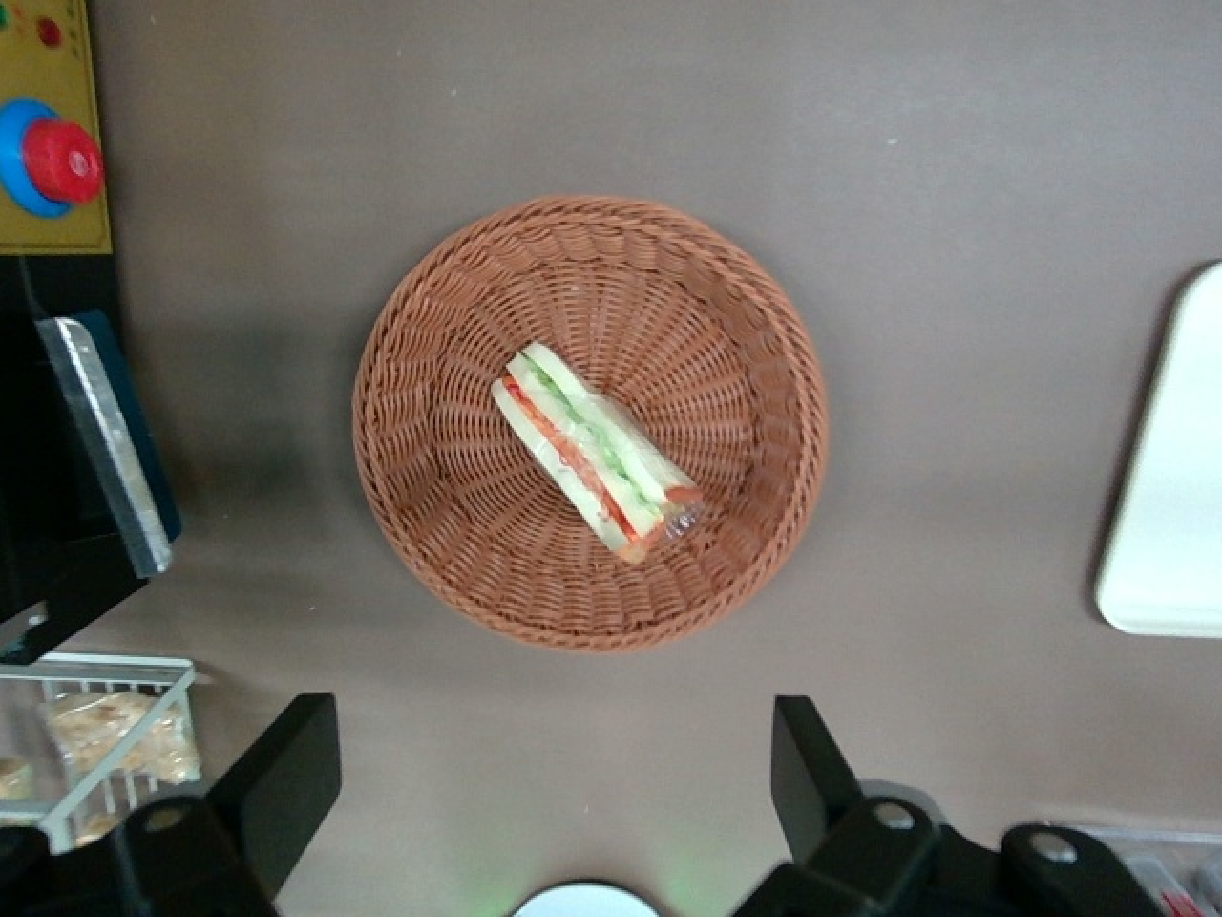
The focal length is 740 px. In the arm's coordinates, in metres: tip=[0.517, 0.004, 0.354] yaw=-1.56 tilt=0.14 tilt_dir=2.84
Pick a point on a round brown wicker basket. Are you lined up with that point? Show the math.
Round brown wicker basket: at (673, 323)
Spot straight below the gripper: (613, 408)
Offset right in the picture ~ 0.037 m
Offset up in the picture ~ 0.047 m
Picture right, in the arm's axes = (cos(yaw), sin(yaw)) = (cos(-1.56), sin(-1.56)) = (0.011, -1.000)
Picture up, in the arm's axes = (-sin(yaw), cos(yaw)) = (1.000, 0.011)
Move = offset right * picture right + offset up * picture up = 0.037 * (0.011, -1.000) + 0.047 * (1.000, 0.011) = (0.047, -0.036) m
Goal = tip + move = (0.517, 0.004) + (0.047, -0.036) = (0.564, -0.032) m
Distance to move = sqrt(0.047**2 + (-0.036)**2) = 0.059 m
Lined up (within 0.02 m)? 0.059 >= 0.02, so no
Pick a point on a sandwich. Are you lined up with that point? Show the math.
Sandwich: at (625, 488)
Spot straight below the gripper: (613, 408)
Offset right in the picture ~ 0.008 m
Offset up in the picture ~ -0.031 m
Picture right, in the arm's axes = (cos(yaw), sin(yaw)) = (cos(-1.56), sin(-1.56)) = (0.011, -1.000)
Picture up, in the arm's axes = (-sin(yaw), cos(yaw)) = (1.000, 0.011)
Move = offset right * picture right + offset up * picture up = 0.008 * (0.011, -1.000) + (-0.031) * (1.000, 0.011) = (-0.031, -0.008) m
Goal = tip + move = (0.517, 0.004) + (-0.031, -0.008) = (0.486, -0.004) m
Distance to move = sqrt((-0.031)**2 + (-0.008)**2) = 0.032 m
Lined up (within 0.02 m)? 0.032 >= 0.02, so no
